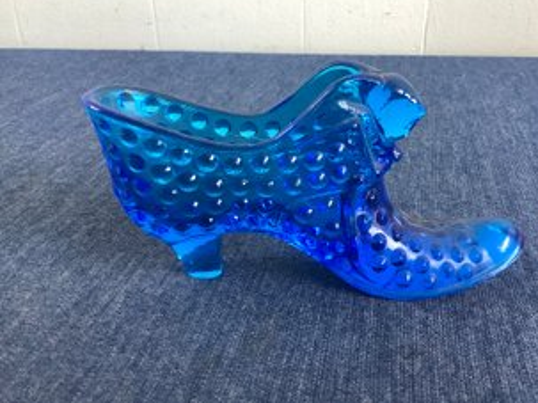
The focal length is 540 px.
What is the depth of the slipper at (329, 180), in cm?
18.6
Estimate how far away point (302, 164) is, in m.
0.16
